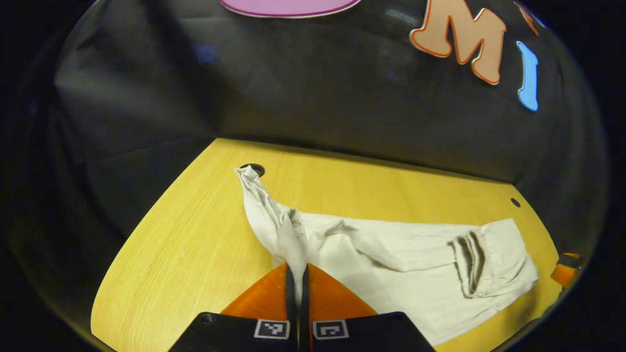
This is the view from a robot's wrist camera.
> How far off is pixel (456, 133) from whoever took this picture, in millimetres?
449 millimetres
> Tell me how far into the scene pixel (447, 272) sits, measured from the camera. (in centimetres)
23.5 centimetres
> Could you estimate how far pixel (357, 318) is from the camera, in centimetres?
6.4 centimetres
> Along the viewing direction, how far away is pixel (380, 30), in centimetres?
29.0 centimetres
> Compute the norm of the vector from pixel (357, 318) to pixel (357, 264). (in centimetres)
18.9 centimetres
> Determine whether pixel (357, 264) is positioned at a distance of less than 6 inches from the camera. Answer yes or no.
no
